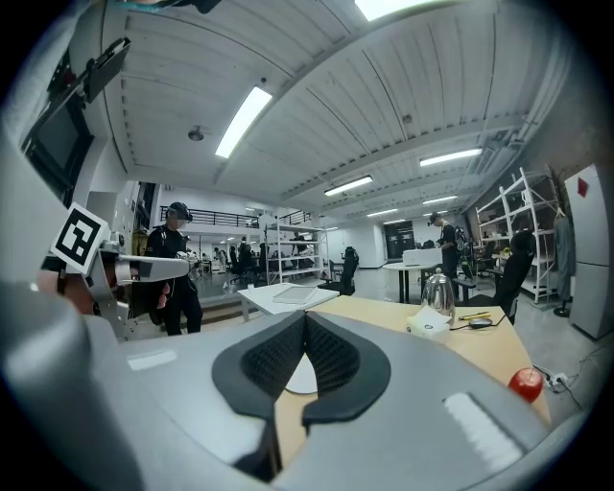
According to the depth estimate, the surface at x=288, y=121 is 1.66 metres from the camera.
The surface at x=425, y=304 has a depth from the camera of 0.49 metres.
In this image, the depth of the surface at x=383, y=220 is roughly 5.04 metres.
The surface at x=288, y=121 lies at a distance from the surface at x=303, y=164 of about 1.12 metres.
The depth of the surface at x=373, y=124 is 1.70 metres.
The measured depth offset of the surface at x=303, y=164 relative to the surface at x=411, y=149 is 0.86 metres.
